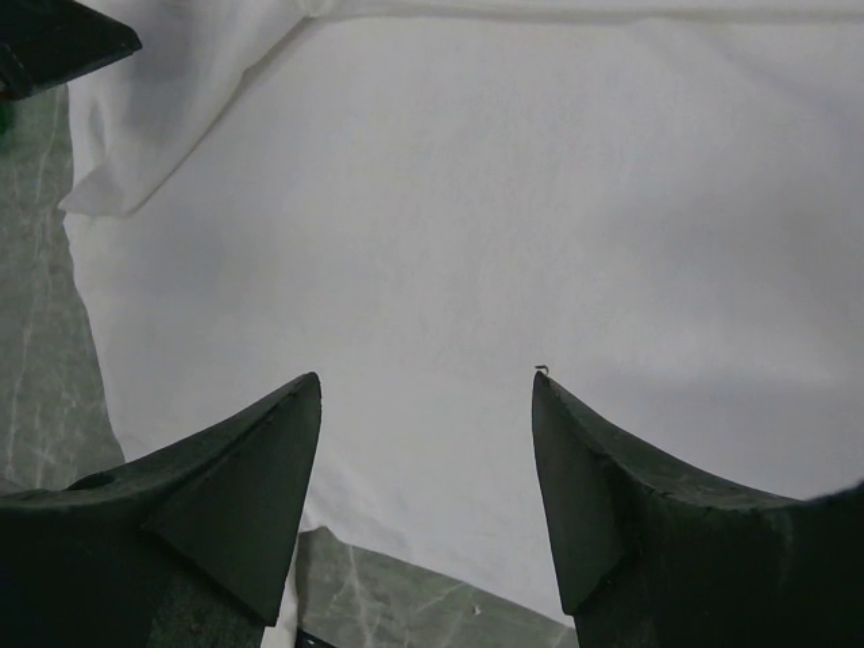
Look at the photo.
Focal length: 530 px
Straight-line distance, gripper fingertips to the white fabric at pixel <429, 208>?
16.4 cm

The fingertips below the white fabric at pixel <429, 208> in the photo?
yes

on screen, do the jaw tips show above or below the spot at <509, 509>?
above

